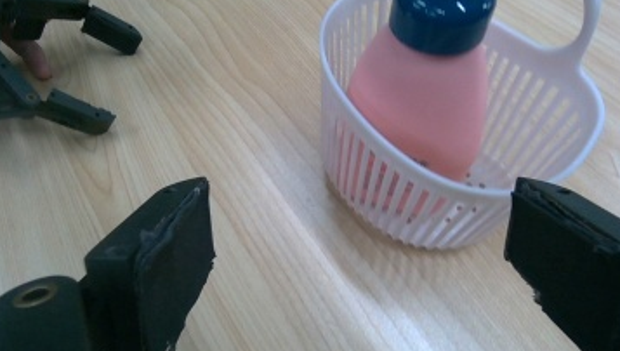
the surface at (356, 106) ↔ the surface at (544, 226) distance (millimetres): 105
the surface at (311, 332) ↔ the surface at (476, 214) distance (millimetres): 105
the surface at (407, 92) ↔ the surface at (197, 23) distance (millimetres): 254
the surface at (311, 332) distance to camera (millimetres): 199
